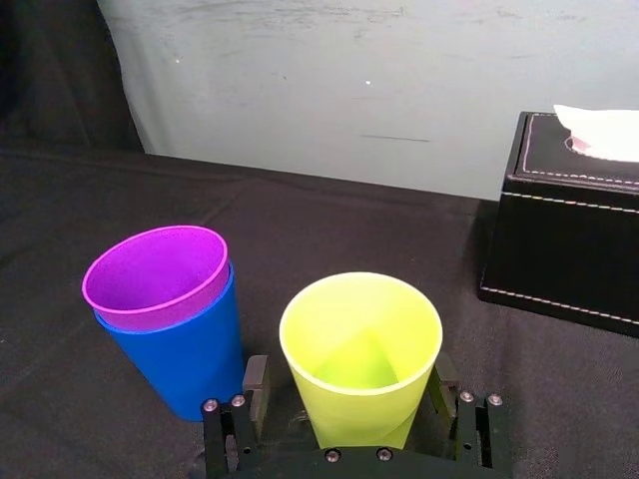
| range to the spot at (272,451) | 20 centimeters |
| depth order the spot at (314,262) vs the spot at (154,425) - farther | The spot at (314,262) |
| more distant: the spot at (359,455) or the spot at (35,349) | The spot at (35,349) |
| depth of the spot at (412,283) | 30 centimeters |
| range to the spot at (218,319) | 18 centimeters |
